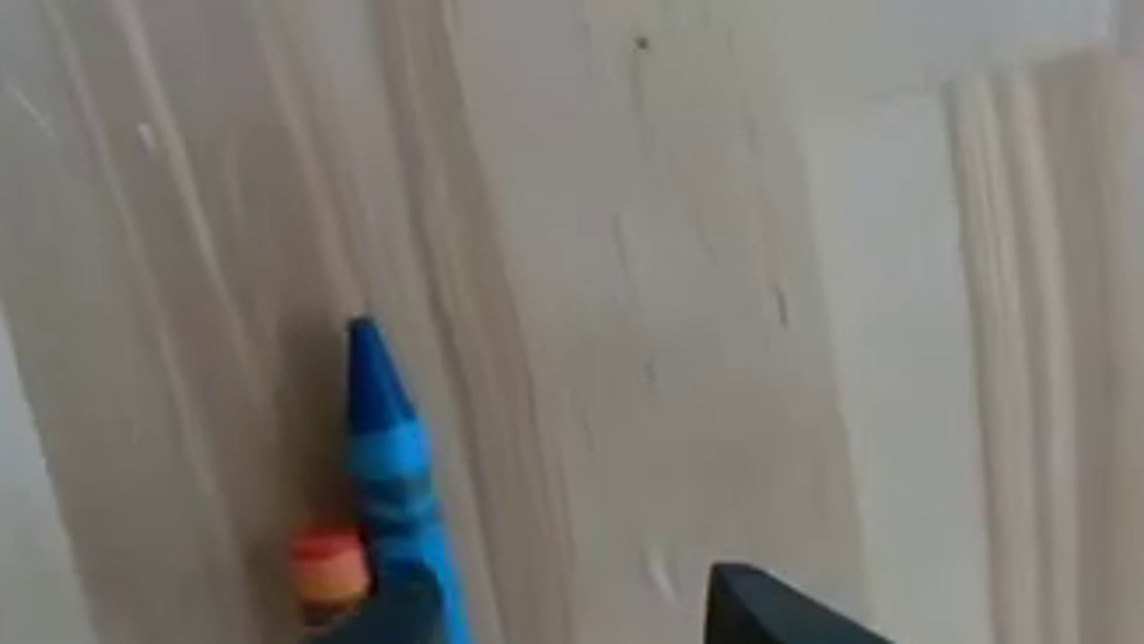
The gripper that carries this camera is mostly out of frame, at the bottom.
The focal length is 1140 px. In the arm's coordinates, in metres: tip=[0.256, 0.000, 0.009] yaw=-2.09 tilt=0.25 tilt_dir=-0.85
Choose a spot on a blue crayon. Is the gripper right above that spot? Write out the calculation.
Blue crayon: at (390, 453)
Going straight down, the gripper lands at: (563, 554)
Gap right in the picture ~ -0.020 m
Gap up in the picture ~ 0.013 m
Picture right, in the arm's axes = (cos(yaw), sin(yaw)) = (cos(-2.09), sin(-2.09)) = (-0.496, -0.868)
Picture up, in the arm's axes = (-sin(yaw), cos(yaw)) = (0.868, -0.496)
Move = gap right * picture right + gap up * picture up = -0.020 * (-0.496, -0.868) + 0.013 * (0.868, -0.496) = (0.021, 0.011) m
Goal = tip + move = (0.256, 0.000) + (0.021, 0.011) = (0.277, 0.011) m
Distance to move = sqrt(0.021**2 + 0.011**2) = 0.024 m
Lined up (within 0.02 m)? 0.024 >= 0.02, so no
